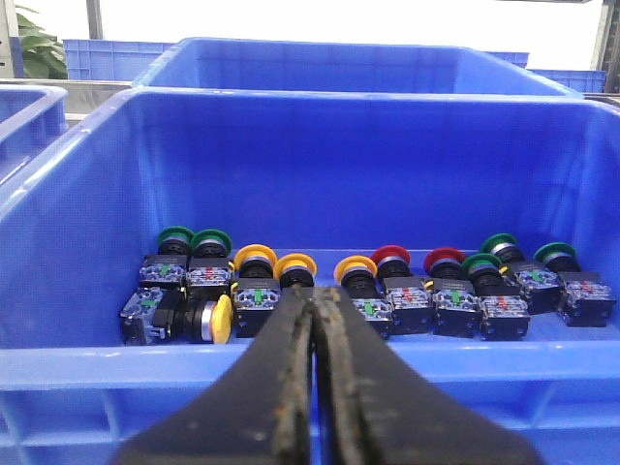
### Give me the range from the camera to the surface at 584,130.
Estimated at 17.1 inches.

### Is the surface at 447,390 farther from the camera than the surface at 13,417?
Yes.

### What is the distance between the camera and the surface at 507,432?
It's 2.4 inches away.

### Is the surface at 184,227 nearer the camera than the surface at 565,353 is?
No.

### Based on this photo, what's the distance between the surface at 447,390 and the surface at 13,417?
Best guess: 5.1 inches.

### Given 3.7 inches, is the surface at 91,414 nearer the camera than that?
No.

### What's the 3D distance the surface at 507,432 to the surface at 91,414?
Approximately 4.9 inches.

